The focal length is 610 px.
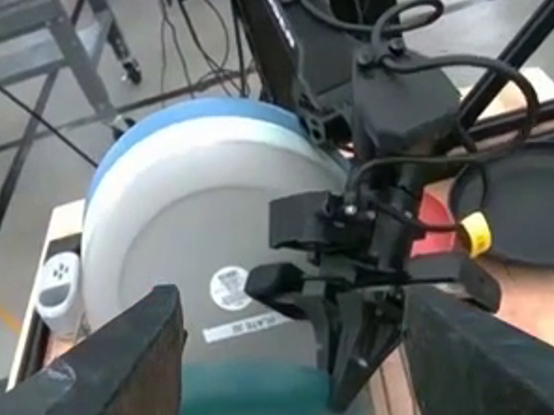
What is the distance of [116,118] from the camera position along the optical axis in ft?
8.298

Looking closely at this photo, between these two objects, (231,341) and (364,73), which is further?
(231,341)

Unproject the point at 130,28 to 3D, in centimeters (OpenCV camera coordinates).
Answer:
(-86.4, -104.6, 351.5)

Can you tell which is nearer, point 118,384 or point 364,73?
point 118,384

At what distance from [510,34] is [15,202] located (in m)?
2.141

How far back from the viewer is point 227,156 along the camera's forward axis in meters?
0.471

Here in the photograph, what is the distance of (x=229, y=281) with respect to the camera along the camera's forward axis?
492mm

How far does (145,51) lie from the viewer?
3.241m

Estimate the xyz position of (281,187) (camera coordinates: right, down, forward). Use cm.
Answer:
(0.3, -1.5, 48.2)

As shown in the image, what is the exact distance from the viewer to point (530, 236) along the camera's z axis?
26.33 inches

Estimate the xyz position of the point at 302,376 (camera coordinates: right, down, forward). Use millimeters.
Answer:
(16, 113, 403)

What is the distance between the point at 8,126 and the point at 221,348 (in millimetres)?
2991

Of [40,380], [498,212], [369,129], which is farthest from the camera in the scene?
[498,212]

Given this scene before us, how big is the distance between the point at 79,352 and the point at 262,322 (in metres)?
0.434

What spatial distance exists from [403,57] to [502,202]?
1.187ft

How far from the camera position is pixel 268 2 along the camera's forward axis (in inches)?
19.58

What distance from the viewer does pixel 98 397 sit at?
64mm

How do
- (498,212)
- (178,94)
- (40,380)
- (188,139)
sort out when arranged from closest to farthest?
(40,380) < (188,139) < (498,212) < (178,94)

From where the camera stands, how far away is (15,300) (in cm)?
204.1

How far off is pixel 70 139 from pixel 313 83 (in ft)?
8.316

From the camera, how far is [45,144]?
2837 mm

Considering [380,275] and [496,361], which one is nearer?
[496,361]

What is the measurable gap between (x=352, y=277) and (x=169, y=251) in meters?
0.157
